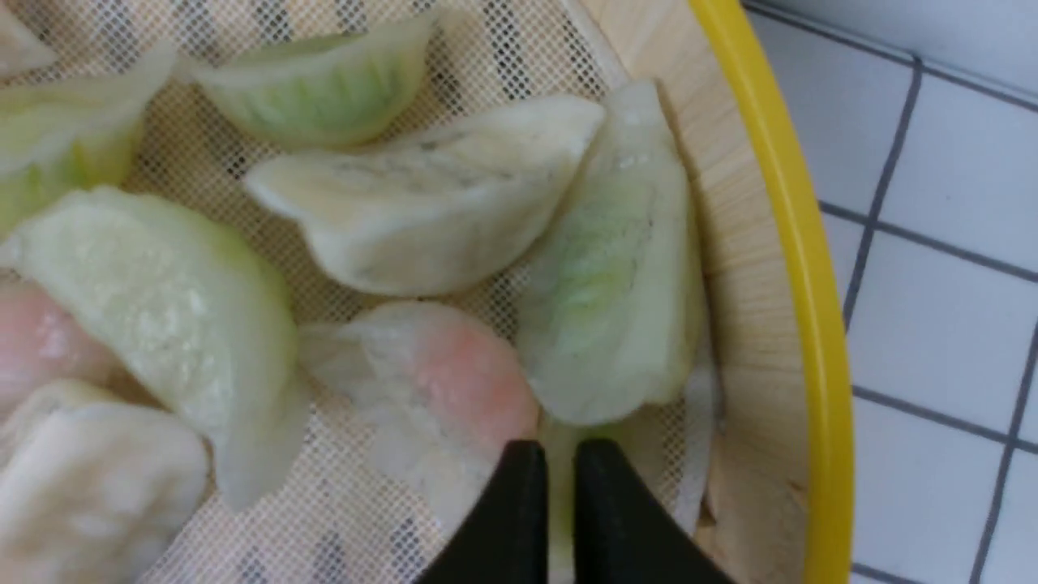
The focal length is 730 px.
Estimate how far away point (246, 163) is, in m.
0.129
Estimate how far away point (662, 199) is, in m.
0.119
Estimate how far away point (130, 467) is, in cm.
11.3
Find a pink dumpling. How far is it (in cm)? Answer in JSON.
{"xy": [455, 382], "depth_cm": 12.2}
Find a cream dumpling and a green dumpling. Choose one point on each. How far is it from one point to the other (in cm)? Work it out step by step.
Cream dumpling: at (429, 219), depth ≈ 11.1 cm
Green dumpling: at (608, 285), depth ≈ 11.9 cm
Offset in the image plane ≈ 3.0 cm
Depth offset = 11.9 − 11.1 = 0.8 cm
Total distance = √(offset in the image plane² + depth offset²) = √(3.0² + 0.8²) = 3.1 cm
